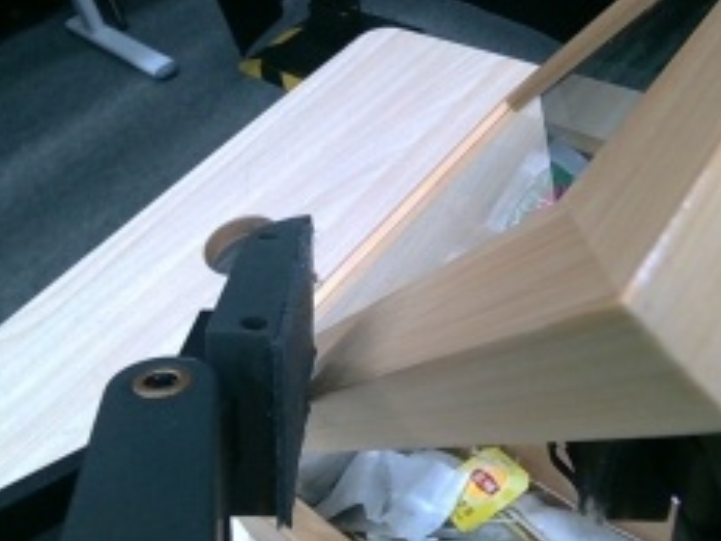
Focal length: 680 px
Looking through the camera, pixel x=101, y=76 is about 185.4 cm away.
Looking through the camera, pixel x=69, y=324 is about 40.1 cm away.
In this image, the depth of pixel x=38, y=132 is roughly 172.5 cm.
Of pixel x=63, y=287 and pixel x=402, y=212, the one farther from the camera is pixel x=63, y=287.
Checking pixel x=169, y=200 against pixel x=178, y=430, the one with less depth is pixel x=178, y=430.
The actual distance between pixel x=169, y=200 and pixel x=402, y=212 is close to 22.1 cm.
